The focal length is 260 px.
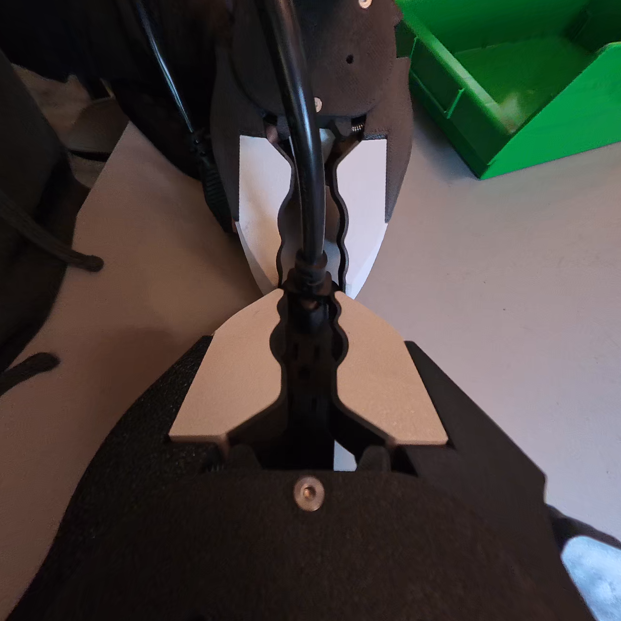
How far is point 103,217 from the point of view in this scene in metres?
0.21

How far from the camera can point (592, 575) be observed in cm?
10.8

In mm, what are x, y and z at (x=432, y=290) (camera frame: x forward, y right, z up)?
(200, 94, 15)

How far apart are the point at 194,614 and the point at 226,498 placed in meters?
0.01

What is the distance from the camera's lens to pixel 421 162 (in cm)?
24.9

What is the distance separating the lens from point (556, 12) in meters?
0.32

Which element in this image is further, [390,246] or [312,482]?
[390,246]

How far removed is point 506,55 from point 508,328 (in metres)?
0.36

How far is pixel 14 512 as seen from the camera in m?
0.14

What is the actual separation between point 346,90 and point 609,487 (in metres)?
0.27

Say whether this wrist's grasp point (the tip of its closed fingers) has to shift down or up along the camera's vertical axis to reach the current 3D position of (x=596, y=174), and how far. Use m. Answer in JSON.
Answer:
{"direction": "up", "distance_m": 0.125}

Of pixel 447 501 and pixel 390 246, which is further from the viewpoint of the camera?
pixel 390 246

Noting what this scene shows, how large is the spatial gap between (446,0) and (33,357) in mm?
475

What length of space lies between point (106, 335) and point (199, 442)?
0.16 meters

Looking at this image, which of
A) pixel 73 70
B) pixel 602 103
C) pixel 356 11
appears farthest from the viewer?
pixel 73 70

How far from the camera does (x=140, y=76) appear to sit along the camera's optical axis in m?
0.23

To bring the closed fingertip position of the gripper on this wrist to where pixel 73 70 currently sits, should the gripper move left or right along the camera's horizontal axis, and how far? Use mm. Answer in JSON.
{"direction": "left", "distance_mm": 216}

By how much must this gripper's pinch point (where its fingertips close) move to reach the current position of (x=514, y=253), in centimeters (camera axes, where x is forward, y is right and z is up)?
(7.3, 17.0, 3.9)

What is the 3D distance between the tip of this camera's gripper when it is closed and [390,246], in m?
0.10

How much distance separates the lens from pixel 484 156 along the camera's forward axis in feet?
0.71

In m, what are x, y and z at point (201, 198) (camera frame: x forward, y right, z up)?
(0.219, -0.092, 0.094)

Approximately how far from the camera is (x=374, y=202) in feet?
0.46

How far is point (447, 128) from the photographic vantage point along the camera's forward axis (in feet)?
0.83

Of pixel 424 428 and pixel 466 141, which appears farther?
pixel 466 141

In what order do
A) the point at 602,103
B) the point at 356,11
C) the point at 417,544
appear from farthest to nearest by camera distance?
the point at 602,103
the point at 356,11
the point at 417,544

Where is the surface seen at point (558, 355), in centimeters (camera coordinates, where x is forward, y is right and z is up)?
(18.7, 17.7, -3.2)
